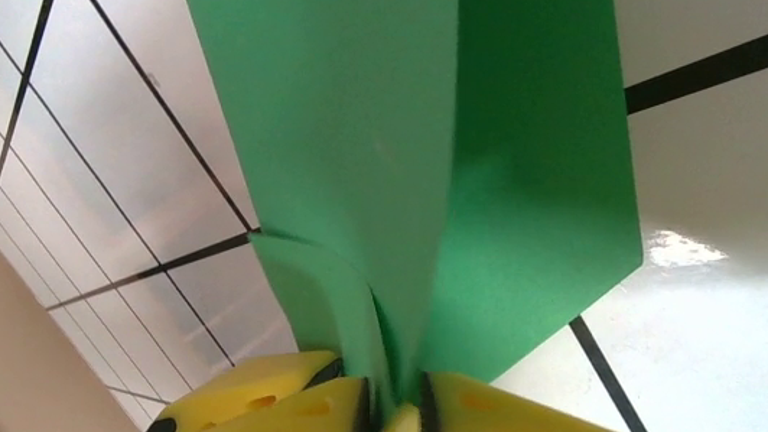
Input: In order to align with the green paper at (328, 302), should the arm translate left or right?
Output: left
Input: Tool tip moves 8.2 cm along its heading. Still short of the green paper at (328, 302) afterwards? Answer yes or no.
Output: No.
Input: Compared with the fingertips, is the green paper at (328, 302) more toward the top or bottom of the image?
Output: Top.
